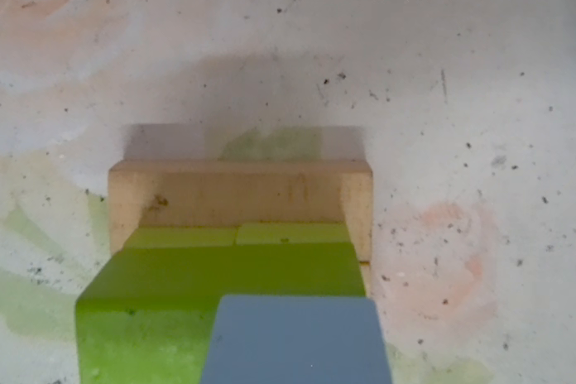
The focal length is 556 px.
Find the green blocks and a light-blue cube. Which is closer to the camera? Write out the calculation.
Green blocks: pixel (144, 349), depth: about 11.4 cm
Light-blue cube: pixel (295, 368), depth: about 9.0 cm
Depths: 9.0 < 11.4
Closer to the camera: light-blue cube
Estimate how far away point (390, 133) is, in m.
0.169
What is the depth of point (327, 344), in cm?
9.5
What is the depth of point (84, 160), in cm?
17.0
